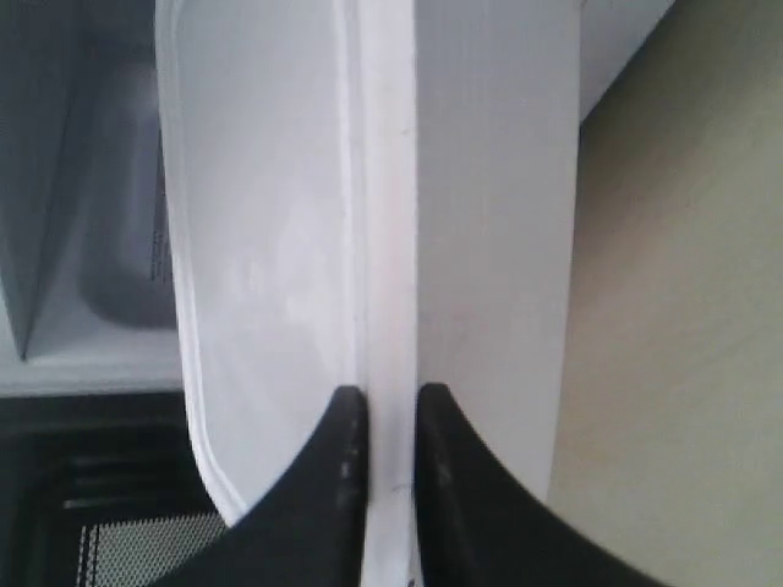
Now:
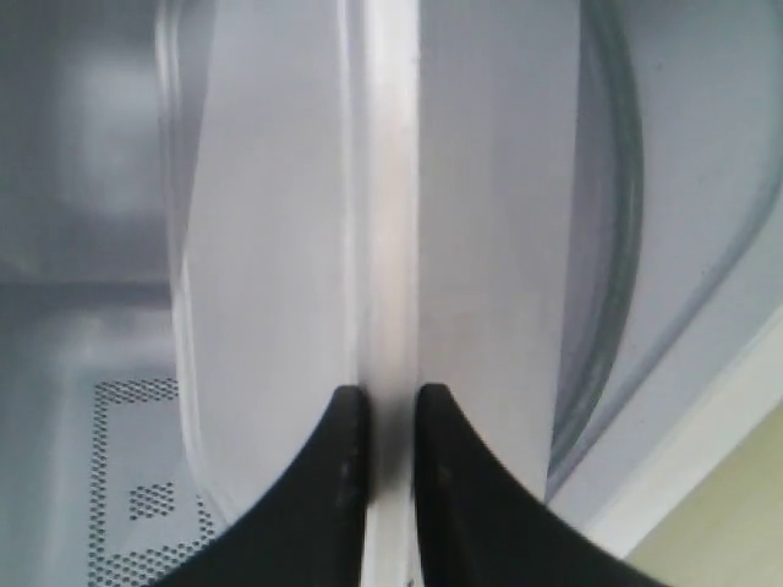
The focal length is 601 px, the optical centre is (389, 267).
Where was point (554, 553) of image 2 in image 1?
on the gripper
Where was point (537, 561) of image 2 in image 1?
on the gripper
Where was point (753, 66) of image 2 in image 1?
out of view
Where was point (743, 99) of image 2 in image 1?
out of view
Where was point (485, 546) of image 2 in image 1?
on the gripper
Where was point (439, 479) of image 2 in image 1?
on the gripper
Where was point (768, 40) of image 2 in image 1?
out of view
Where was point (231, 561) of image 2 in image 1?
on the gripper
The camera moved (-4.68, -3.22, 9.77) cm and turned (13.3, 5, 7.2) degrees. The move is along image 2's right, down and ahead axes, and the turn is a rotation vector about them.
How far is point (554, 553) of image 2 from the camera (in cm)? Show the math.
Same point in image 1: it moves with the camera, so can't triangulate
Estimated depth ≈ 6.5 cm
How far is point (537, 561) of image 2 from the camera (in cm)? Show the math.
Same point in image 1: it moves with the camera, so can't triangulate
Estimated depth ≈ 6.3 cm
